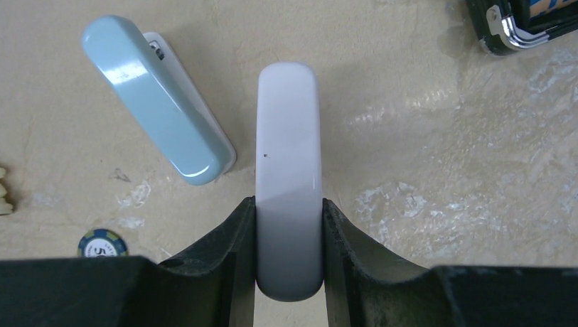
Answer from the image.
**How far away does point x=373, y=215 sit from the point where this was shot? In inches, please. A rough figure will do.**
roughly 8 inches

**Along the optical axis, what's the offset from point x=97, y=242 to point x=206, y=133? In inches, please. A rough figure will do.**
roughly -2 inches

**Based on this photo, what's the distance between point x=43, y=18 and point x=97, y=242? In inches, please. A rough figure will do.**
roughly 6 inches

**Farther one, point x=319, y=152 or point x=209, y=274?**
point x=319, y=152

